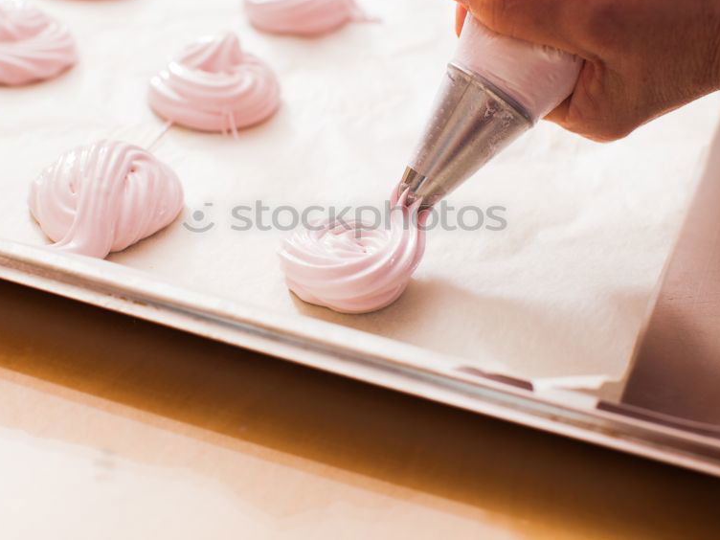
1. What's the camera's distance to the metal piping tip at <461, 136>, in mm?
414 mm
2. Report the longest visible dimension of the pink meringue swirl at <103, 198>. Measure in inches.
2.1 in
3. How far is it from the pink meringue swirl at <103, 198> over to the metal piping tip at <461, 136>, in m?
0.128 m
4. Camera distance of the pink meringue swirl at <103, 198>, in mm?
454 mm
